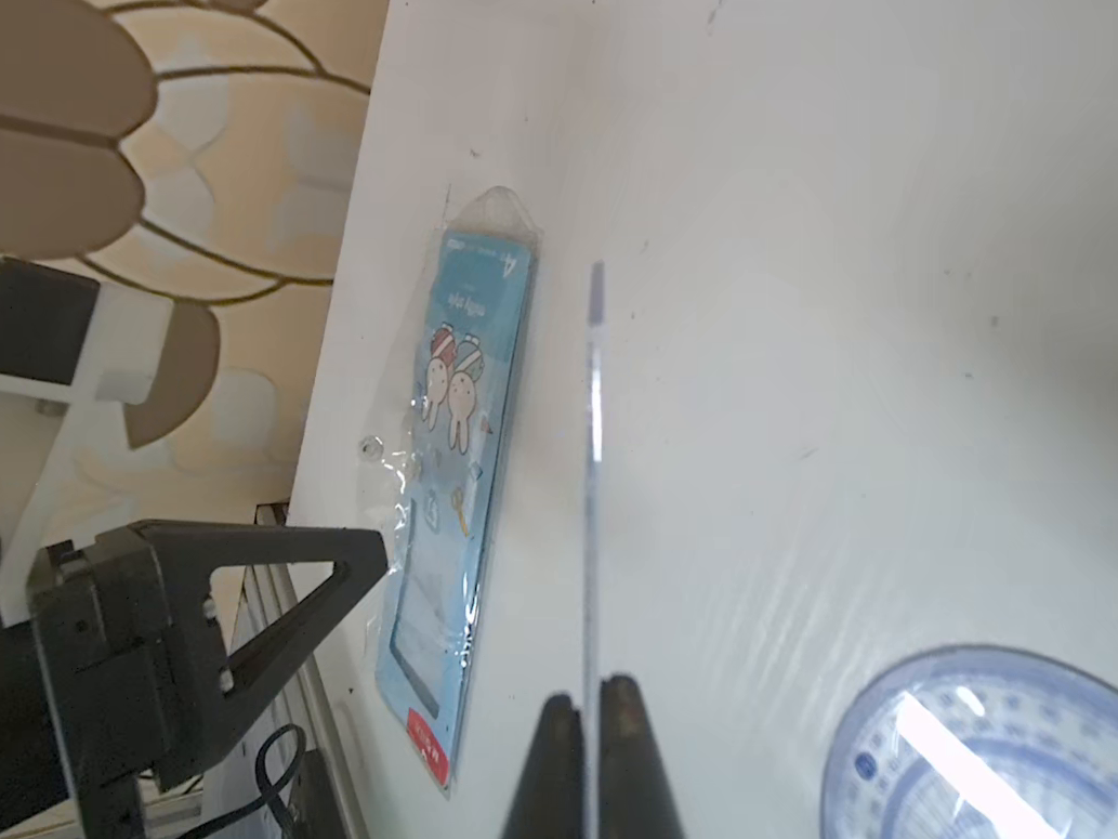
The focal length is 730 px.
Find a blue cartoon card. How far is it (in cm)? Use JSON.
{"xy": [483, 267], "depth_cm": 31.1}
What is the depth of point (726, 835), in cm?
18.1
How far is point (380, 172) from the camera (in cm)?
44.1
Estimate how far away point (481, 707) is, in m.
0.286
